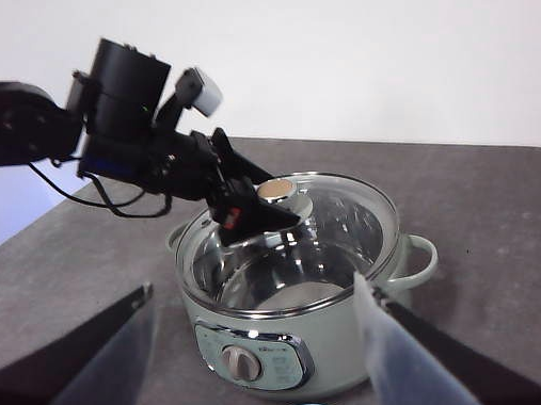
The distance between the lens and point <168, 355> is 586 mm.
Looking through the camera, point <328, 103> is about 945 mm away.
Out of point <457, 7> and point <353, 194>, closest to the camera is point <353, 194>.
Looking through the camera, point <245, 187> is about 452 mm away.
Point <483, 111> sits 814 mm from the camera.
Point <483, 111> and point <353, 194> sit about 393 mm from each other.
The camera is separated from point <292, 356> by 425 mm.
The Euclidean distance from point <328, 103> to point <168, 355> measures 575 mm.
